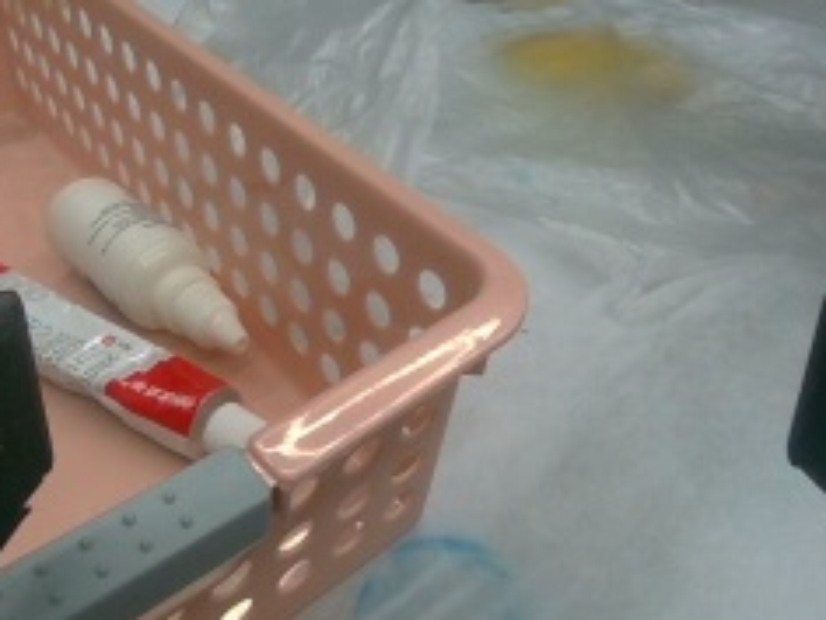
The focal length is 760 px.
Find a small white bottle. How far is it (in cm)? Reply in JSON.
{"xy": [131, 250], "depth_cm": 22.5}
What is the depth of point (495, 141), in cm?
34.3
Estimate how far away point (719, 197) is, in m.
0.325
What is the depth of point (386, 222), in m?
0.164
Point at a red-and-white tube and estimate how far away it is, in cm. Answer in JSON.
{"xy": [162, 394], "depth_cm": 20.1}
